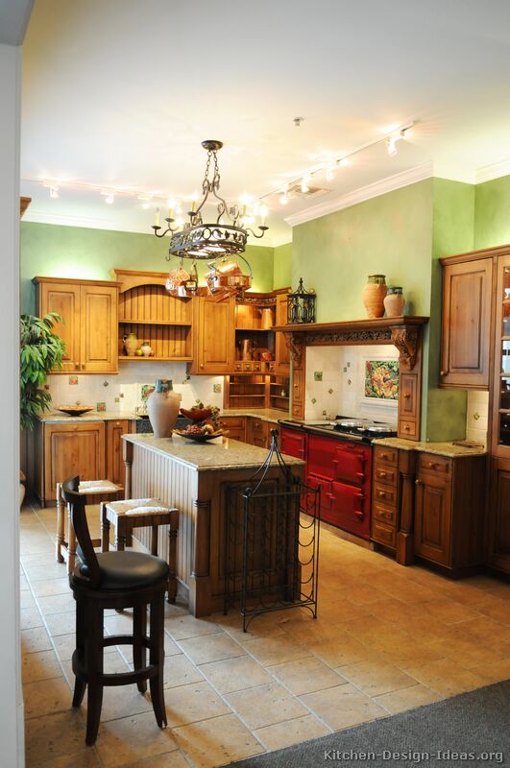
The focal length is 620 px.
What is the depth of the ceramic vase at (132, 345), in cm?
746.9
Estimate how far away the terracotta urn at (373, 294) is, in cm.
543.8
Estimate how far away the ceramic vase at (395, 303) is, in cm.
519.5
